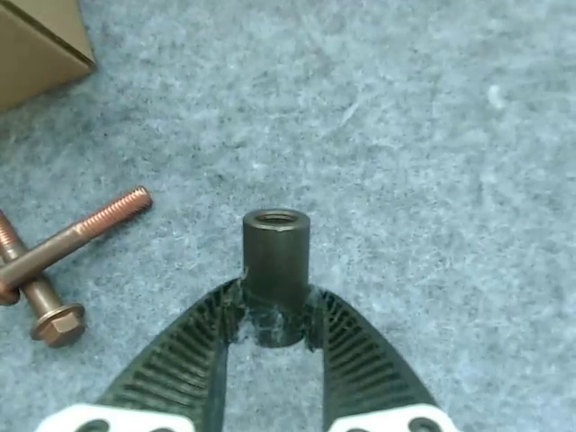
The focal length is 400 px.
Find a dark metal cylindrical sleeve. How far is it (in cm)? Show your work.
Location: (276, 234)
Opposite edges: (276, 210), (276, 346)
Span in pixels = 346 - 210 = 136 px
Actual span ~ 3.8 cm
Depth = focal length * actual span / span in pixels = 400 * 3.8 / 136 = 11.2 cm
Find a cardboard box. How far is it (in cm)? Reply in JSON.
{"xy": [45, 45], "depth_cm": 15.5}
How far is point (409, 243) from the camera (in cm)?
15.2
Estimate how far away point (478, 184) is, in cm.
15.1
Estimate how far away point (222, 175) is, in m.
0.166
